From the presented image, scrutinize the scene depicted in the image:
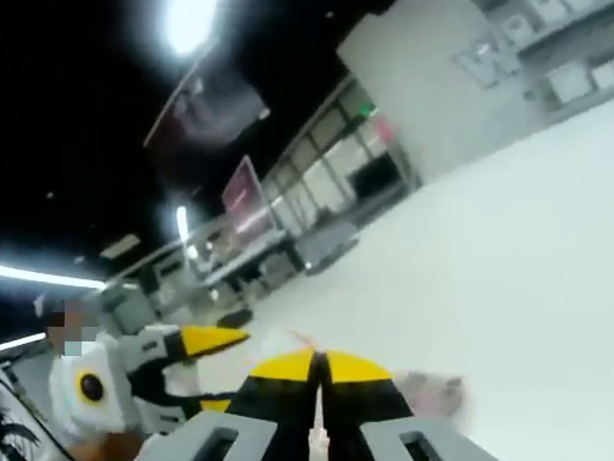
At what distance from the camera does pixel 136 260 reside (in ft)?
16.349

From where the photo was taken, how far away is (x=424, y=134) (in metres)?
2.409

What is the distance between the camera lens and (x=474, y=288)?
8.02 inches

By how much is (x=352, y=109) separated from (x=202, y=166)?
3.540 metres

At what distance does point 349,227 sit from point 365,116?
7.240 ft

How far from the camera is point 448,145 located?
2.286 metres

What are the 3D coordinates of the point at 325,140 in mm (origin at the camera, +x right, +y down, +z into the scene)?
(318, -1580, 4368)

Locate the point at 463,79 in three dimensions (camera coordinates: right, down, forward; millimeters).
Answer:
(1536, -1506, 1905)

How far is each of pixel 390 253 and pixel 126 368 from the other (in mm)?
448

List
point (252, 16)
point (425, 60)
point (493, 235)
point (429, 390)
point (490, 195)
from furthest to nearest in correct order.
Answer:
point (425, 60) → point (252, 16) → point (490, 195) → point (493, 235) → point (429, 390)

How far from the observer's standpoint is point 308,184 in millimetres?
5051

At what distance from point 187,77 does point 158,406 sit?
0.902 m

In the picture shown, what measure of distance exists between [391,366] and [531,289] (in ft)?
0.430

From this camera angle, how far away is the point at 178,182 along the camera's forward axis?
87.7cm

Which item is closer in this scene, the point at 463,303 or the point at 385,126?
the point at 463,303

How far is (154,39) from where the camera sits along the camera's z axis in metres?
1.393

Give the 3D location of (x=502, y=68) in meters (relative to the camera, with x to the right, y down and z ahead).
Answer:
(1.838, -1.550, 1.563)

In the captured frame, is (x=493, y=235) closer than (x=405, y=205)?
Yes

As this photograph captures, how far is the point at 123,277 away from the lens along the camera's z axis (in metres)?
4.642

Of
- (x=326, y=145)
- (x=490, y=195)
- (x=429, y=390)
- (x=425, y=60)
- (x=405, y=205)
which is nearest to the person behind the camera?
(x=429, y=390)

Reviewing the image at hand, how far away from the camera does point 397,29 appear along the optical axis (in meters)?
2.070

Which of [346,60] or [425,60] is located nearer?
[425,60]

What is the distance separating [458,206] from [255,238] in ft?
1.983
